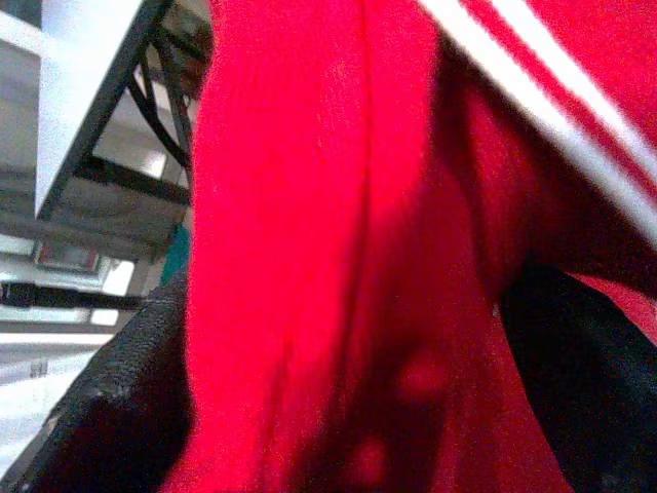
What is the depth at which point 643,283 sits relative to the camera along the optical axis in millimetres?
79

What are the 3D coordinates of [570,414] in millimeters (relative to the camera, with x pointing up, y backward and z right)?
(-27, -67, 39)

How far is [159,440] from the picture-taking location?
5.9cm

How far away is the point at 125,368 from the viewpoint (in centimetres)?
6.1

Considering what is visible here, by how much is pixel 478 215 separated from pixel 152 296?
2.27 inches

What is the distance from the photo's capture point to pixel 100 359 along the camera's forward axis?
6.4cm

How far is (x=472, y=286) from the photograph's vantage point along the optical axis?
0.076m

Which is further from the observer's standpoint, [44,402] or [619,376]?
[44,402]

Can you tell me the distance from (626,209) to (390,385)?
0.045 m

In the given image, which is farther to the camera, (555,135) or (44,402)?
(44,402)

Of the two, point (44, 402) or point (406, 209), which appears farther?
point (44, 402)

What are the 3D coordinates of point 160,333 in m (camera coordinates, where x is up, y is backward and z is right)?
(-0.013, -0.065, -0.027)

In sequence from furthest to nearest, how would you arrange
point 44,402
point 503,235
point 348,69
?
point 44,402 > point 503,235 > point 348,69

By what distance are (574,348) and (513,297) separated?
0.021 meters

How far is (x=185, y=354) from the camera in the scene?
0.062 meters

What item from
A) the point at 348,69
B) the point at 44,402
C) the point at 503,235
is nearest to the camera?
the point at 348,69

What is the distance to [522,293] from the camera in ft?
0.286

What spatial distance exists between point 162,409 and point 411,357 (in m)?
0.038

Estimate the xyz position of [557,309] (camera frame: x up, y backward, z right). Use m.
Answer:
(-0.011, -0.075, 0.041)

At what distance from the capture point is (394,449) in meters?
0.070

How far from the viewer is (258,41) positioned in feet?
0.196

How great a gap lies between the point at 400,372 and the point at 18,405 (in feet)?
1.840

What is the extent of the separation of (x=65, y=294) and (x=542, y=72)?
588mm
